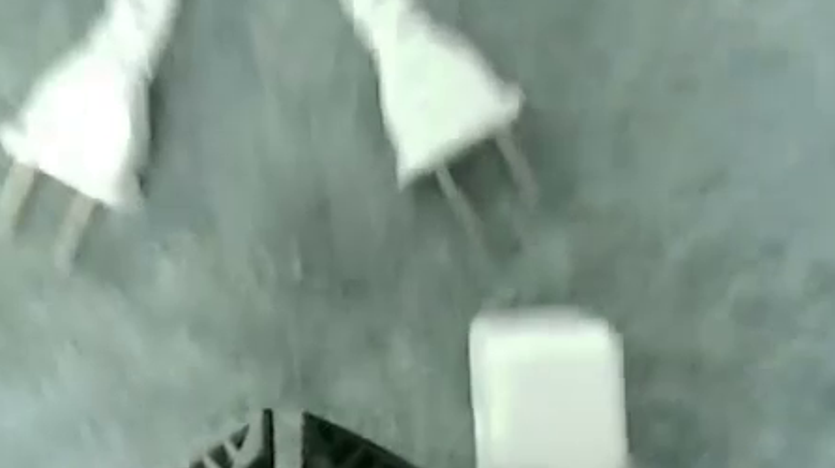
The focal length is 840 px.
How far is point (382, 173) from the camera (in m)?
0.161
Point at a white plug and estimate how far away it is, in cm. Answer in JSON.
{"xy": [79, 130], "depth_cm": 15.2}
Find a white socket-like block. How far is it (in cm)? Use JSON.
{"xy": [545, 367], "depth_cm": 14.3}
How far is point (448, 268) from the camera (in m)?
0.161
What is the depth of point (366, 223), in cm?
16.0
